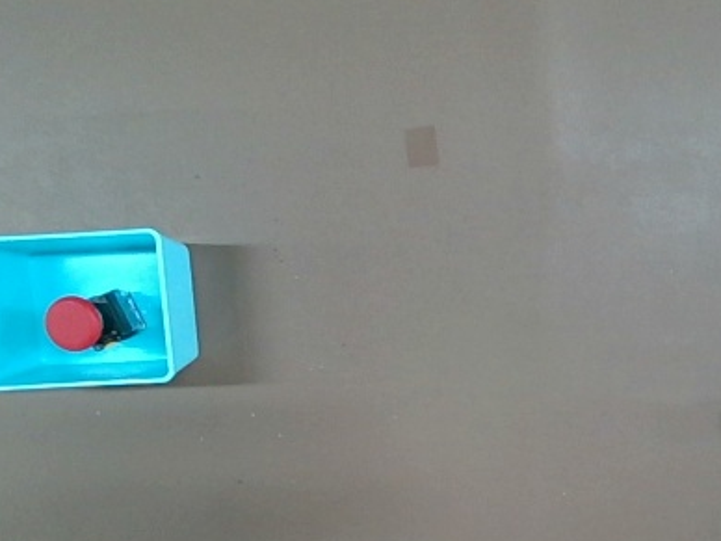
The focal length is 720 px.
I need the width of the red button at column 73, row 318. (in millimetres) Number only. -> 39
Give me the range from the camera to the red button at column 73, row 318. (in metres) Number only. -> 0.498
